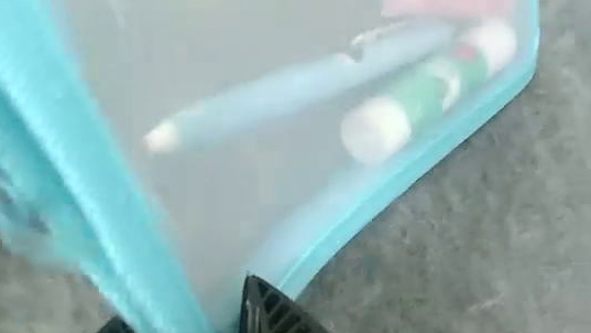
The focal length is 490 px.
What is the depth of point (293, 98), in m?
0.179
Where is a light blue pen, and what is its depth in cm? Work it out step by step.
Pixel: (383, 50)
Edge pixels: (292, 68), (307, 105)
Apparent span = sqrt((307 - 292)**2 + (105 - 68)**2) = 40 px
Physical span ~ 1.5 cm
Distance from the camera = focal length * physical span / apparent span = 490 * 1.5 / 40 = 18.4 cm
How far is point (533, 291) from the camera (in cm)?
20.5
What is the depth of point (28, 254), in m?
0.177
